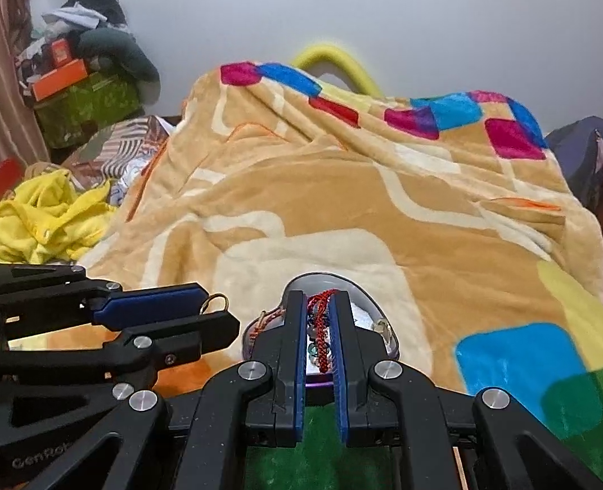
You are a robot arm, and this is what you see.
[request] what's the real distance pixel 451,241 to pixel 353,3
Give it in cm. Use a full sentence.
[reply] Pixel 451,241 and pixel 353,3 are 121.6 centimeters apart.
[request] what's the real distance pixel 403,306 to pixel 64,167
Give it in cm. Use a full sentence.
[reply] Pixel 403,306 and pixel 64,167 are 126.3 centimeters apart.
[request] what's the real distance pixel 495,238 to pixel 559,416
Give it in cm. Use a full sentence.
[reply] Pixel 495,238 and pixel 559,416 are 19.2 centimeters apart.
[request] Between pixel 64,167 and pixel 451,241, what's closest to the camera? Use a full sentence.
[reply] Of pixel 64,167 and pixel 451,241, the lower depth value goes to pixel 451,241.
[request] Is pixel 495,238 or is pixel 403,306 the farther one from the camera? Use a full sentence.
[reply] In this photo, of pixel 495,238 and pixel 403,306, the more distant one is pixel 495,238.
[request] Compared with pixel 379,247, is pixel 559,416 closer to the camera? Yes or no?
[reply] yes
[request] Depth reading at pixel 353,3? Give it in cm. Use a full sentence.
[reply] Seen from the camera, pixel 353,3 lies at a depth of 109.9 centimeters.
